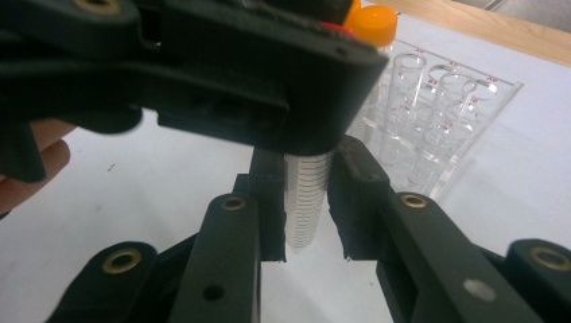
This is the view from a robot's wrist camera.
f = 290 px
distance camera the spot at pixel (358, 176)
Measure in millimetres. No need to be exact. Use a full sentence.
From the viewpoint of this photo, the spot at pixel (358, 176) is 87 mm away.

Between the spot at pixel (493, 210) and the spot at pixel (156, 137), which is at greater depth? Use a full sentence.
Ranking the spot at pixel (493, 210) and the spot at pixel (156, 137) by depth, the farther comes out as the spot at pixel (156, 137).

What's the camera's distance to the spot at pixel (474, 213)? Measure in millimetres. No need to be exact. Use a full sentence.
Along the camera's viewing axis, the spot at pixel (474, 213) is 202 mm out.

